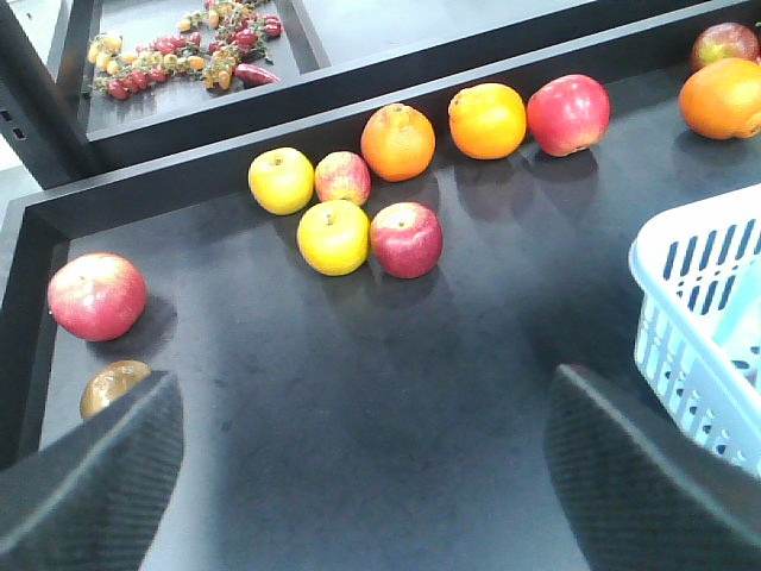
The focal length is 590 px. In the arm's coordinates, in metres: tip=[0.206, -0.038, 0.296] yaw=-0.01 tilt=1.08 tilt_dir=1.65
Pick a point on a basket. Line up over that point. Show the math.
Basket: pixel (696, 250)
Where the gripper would land: below the image
Gap right in the image ≈ 0.223 m
Gap up in the image ≈ 0.245 m
Image right, in the arm's axes = (cos(yaw), sin(yaw)) = (cos(-0.01), sin(-0.01)) = (1.000, -0.010)
Image up, in the arm's axes = (-sin(yaw), cos(yaw)) = (0.010, 1.000)
Move = gap right × image right + gap up × image up = 0.223 × (1.000, -0.010) + 0.245 × (0.010, 1.000) = (0.225, 0.243) m
New position = tip + move = (0.206, -0.038) + (0.225, 0.243) = (0.431, 0.205) m
Length of the move = √(0.225² + 0.243²) = 0.331 m
Lined up before moving (within 0.02 m)? 0.331 ≥ 0.02, so no
